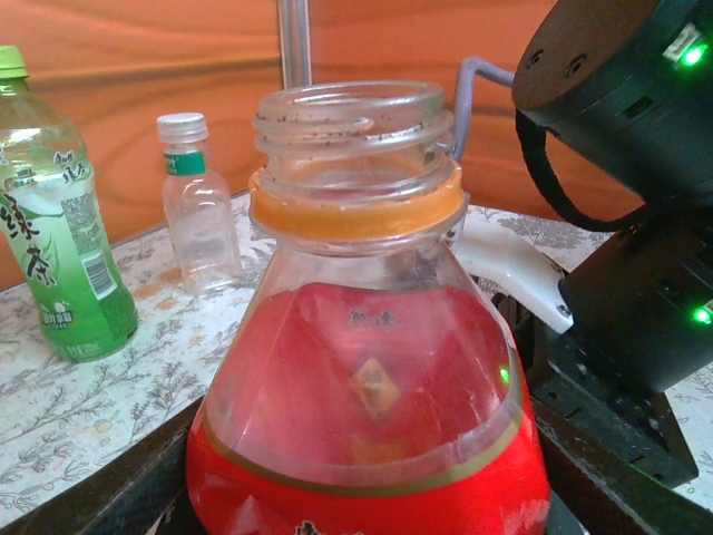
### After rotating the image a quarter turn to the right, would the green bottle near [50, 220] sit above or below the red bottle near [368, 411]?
above

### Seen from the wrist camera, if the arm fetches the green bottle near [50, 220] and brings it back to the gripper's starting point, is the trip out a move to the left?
yes

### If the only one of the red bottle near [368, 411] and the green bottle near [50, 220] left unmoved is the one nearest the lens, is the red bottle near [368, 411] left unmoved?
yes

